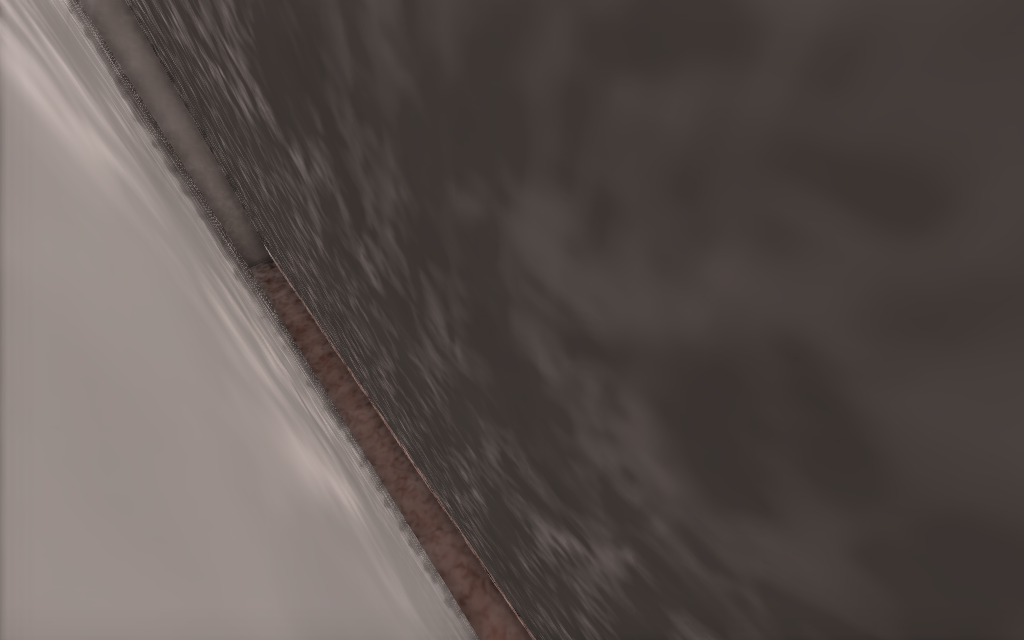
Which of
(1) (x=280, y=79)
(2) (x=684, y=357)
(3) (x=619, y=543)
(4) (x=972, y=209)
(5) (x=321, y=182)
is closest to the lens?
(4) (x=972, y=209)

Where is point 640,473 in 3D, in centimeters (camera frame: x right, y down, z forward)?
(5.6, 6.7, 18.2)

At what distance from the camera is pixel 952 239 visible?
66 millimetres

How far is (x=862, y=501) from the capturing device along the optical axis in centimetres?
10.2

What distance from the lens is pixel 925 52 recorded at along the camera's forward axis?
58mm

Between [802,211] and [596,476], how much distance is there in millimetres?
176

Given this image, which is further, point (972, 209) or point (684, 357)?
point (684, 357)

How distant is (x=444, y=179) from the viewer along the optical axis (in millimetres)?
191

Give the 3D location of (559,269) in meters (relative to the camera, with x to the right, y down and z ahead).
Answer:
(0.018, -0.019, 0.154)

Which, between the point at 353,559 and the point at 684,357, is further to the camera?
the point at 684,357

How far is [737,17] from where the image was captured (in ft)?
0.241

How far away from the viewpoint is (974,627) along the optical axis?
9.5 centimetres

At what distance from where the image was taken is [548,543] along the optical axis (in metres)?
0.385

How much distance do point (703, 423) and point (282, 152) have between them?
0.506 meters

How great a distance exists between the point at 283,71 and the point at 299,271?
2.790ft

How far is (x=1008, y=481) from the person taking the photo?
0.249 ft

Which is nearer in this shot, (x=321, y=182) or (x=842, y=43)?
(x=842, y=43)

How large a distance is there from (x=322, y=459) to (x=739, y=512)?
141 mm

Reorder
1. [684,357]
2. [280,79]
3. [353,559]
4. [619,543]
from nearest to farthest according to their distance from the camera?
1. [353,559]
2. [684,357]
3. [619,543]
4. [280,79]

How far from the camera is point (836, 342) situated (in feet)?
0.288

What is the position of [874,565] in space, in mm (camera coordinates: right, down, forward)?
(94, 64, 108)

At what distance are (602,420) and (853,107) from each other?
0.143 meters

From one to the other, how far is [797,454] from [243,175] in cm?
117.2
